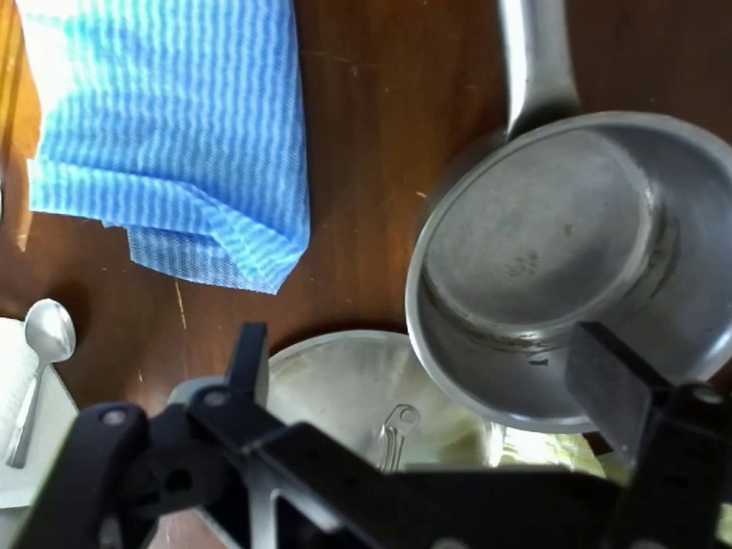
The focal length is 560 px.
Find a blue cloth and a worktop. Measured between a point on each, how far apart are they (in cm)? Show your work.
Blue cloth: pixel (174, 130), depth ≈ 29.7 cm
Worktop: pixel (361, 174), depth ≈ 31.1 cm
Gap in the image plane ≈ 10.3 cm
Depth gap = 31.1 − 29.7 = 1.4 cm
Straight-line distance = √(gap in the image plane² + depth gap²) = √(10.3² + 1.4²) = 10.4 cm
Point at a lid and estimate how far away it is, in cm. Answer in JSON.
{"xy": [334, 393], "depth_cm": 36.5}
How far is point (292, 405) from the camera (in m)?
0.37
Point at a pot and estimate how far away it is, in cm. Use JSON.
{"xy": [585, 258], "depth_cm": 31.8}
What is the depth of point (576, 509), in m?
0.09
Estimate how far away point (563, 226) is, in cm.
31.1
